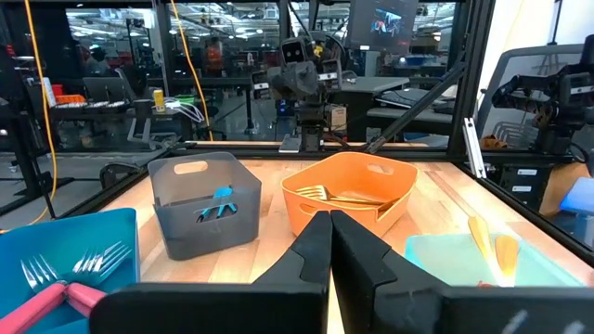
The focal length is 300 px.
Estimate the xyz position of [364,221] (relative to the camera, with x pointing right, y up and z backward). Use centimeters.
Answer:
(7.5, -6.0, -35.3)

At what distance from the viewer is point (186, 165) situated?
1.757 ft

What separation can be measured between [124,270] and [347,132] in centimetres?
91.8

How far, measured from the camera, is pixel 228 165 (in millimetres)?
560

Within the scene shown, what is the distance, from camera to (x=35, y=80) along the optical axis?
190.2 cm

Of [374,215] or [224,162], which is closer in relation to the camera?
[374,215]

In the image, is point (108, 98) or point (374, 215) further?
point (108, 98)

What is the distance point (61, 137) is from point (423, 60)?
4.424m

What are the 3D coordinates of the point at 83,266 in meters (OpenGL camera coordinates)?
(-0.255, -0.114, -0.350)

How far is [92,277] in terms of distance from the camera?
0.342 metres

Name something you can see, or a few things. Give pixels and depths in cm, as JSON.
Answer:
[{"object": "orange bin", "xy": [394, 176], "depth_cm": 50.5}]

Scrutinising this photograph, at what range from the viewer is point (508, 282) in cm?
27.6

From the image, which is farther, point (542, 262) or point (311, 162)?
point (311, 162)

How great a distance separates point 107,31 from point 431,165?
13.027 ft

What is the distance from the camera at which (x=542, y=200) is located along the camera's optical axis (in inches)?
30.53

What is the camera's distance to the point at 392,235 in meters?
0.435

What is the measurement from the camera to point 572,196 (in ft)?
2.784

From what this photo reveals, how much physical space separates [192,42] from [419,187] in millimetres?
3600
